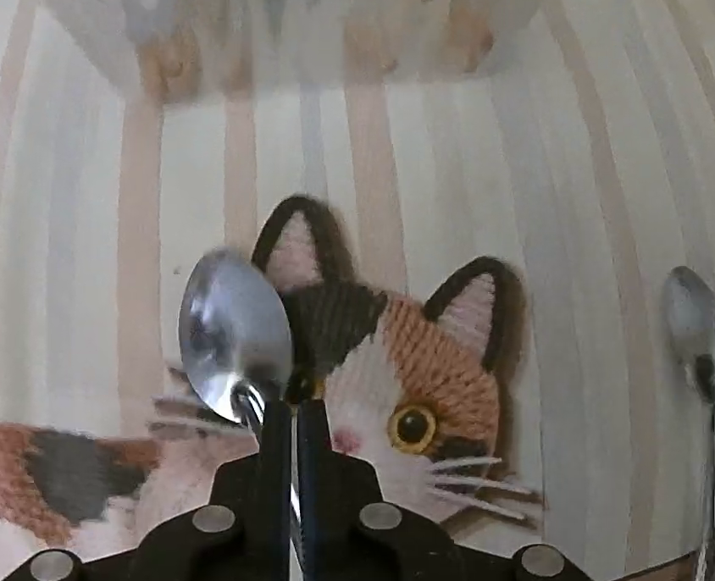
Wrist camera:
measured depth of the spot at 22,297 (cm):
16.6
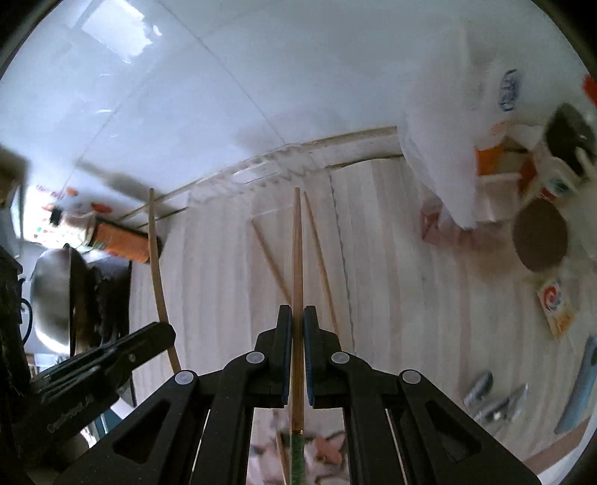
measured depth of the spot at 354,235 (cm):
25.8
